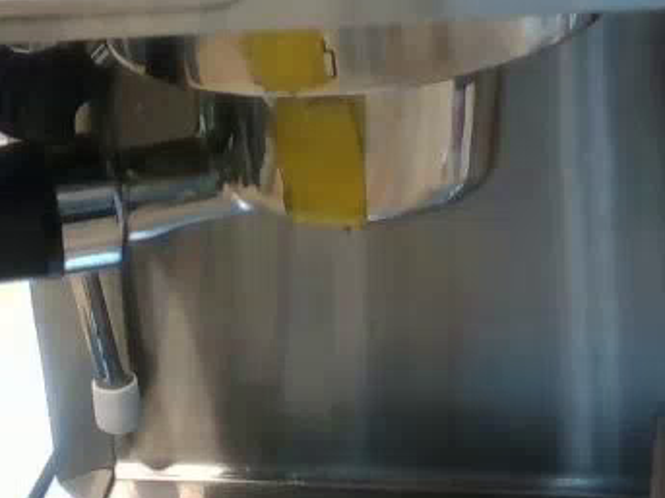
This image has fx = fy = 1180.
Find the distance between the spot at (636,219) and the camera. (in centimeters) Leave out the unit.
28.7

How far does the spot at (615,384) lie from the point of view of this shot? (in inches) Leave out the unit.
12.2

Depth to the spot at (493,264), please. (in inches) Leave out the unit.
11.7

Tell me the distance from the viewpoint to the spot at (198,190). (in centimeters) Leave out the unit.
24.3

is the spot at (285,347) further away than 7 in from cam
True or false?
true

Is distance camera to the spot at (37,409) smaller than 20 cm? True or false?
false

